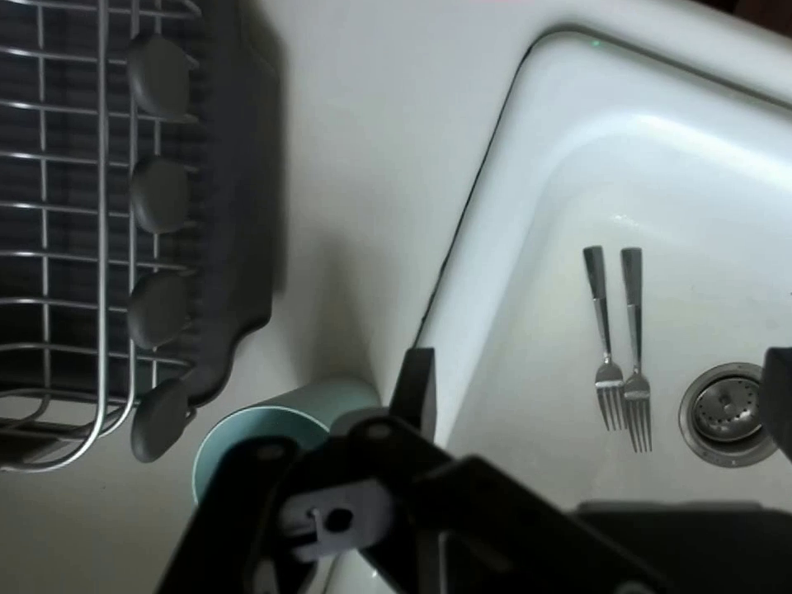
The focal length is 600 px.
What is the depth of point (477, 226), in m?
0.408
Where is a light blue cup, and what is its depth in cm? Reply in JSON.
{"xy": [296, 415], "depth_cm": 32.6}
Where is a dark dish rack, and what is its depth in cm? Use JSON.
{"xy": [58, 134], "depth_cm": 39.0}
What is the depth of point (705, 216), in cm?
57.6
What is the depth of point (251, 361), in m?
0.440
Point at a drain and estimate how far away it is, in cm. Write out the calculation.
Location: (725, 436)
Edge pixels: (714, 367), (733, 466)
Apparent size = √((733 - 714)² + (466 - 367)²) = 101 px
Physical size ≈ 11.1 cm
Depth = focal length × physical size / apparent size = 600 × 11.1 / 101 = 65.9 cm
